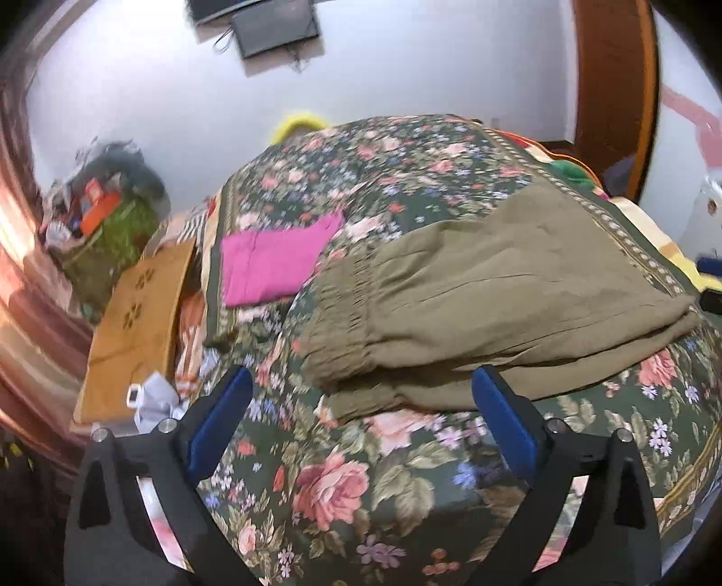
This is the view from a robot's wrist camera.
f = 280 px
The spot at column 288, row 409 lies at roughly 0.230 meters from the camera.
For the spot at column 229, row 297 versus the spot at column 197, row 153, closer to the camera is the spot at column 229, row 297.
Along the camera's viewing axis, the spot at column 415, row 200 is 0.395 meters out.
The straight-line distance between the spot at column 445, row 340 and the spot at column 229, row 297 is 0.384 meters.
